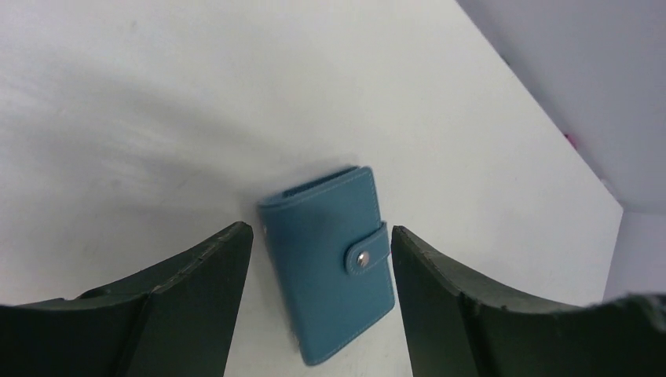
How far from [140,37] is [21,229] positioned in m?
0.09

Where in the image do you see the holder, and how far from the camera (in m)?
(330, 268), 0.196 m

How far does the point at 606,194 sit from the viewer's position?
1.819ft

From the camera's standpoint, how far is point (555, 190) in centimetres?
42.8

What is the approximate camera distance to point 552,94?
0.37m

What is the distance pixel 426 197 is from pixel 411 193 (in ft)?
0.06

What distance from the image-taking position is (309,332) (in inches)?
7.67

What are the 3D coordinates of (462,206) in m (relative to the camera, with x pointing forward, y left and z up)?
(0.305, -0.118, -0.012)

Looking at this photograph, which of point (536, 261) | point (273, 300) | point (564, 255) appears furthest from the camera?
point (564, 255)

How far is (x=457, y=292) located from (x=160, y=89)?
0.480ft

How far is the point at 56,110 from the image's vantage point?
0.13 m

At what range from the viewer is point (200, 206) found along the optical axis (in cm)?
16.8

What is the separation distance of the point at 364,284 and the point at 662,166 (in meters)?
0.49

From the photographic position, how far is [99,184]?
0.14 metres

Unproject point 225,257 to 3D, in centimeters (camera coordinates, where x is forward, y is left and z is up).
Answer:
(11.6, 3.6, -2.2)

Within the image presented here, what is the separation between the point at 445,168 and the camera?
283 millimetres

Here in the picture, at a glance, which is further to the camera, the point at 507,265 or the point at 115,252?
the point at 507,265

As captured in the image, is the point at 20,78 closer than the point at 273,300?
Yes
